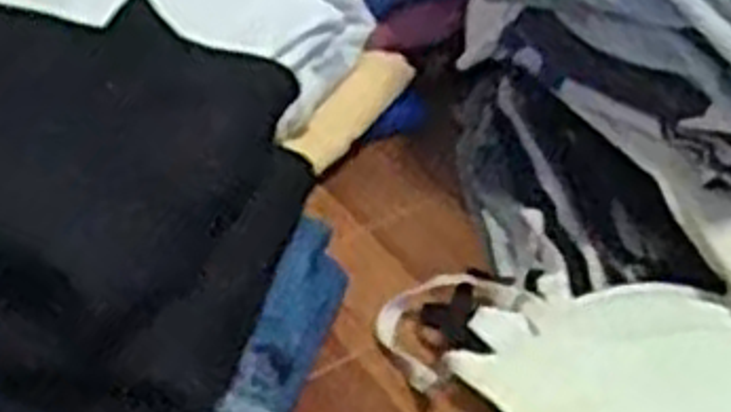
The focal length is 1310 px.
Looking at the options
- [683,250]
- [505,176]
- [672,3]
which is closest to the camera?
[672,3]

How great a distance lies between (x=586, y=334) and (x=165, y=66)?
0.246 m

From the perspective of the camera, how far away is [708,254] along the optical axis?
661 mm

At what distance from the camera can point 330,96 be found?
820 millimetres

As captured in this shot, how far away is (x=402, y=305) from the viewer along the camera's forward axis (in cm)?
72.0

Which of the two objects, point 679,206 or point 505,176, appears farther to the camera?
point 505,176

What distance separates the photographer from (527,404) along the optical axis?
60.8cm

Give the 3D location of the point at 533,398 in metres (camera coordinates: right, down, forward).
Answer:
(0.078, 0.090, 0.611)

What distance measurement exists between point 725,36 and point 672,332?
5.80 inches

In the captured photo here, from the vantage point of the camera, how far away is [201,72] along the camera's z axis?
654 mm

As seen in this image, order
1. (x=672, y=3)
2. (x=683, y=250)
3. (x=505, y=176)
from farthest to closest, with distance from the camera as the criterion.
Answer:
(x=505, y=176), (x=683, y=250), (x=672, y=3)

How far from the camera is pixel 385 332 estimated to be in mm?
717

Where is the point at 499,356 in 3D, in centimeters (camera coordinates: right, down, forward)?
(6.5, 7.3, 63.3)

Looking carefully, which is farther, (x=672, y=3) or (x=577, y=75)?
(x=577, y=75)

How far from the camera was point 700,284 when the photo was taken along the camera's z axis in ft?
2.194

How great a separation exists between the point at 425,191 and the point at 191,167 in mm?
203

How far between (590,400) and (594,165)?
0.164m

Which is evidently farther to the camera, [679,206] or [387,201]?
[387,201]

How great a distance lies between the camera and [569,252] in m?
0.733

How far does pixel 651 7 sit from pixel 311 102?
0.248 metres

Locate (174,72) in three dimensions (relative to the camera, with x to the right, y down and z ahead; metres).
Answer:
(-0.095, -0.066, 0.652)

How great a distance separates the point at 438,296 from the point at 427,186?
0.355 ft

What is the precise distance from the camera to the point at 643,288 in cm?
67.0
